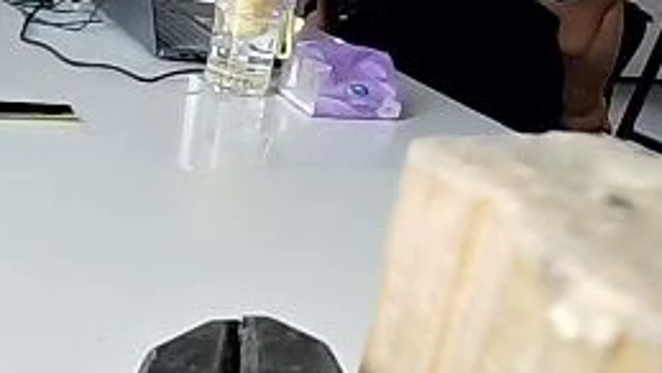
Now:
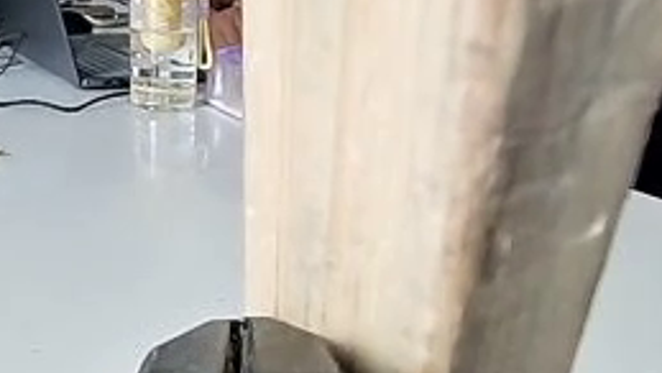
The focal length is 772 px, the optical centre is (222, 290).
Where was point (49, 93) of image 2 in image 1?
[127, 58]
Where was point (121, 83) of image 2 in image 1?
[197, 58]
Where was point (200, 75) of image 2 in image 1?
[276, 63]
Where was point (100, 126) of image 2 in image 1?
[173, 102]
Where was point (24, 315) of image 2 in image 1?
[91, 297]
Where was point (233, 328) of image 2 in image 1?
on the gripper
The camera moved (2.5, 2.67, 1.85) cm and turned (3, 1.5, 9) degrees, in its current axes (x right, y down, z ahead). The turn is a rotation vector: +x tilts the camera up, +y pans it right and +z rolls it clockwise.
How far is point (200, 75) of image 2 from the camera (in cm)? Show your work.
Match in image 1: (276, 63)
Lens distortion: small
Corrected for the turn = (276, 63) rotated by (-3, -1.5, -9) degrees = (223, 102)
Disparity in y = 102 - 75 = 27 px
Pixels from centre = 102 - 290 = -188 px
Depth = (focal length * move down - pixels from centre * move ahead) / disparity = (772 * 2.67 - (-188) * 1.85) / 27 = (2061.24 - (-347.8)) / 27 = 2409.04 / 27 = 89.2 cm
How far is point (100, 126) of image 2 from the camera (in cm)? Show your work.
Match in image 1: (173, 102)
Lens distortion: small
Corrected for the turn = (173, 102) rotated by (-3, -1.5, -9) degrees = (128, 155)
Disparity in y = 155 - 126 = 29 px
Pixels from centre = 155 - 290 = -135 px
Depth = (focal length * move down - pixels from centre * move ahead) / disparity = (772 * 2.67 - (-135) * 1.85) / 29 = (2061.24 - (-249.75)) / 29 = 2310.99 / 29 = 79.7 cm
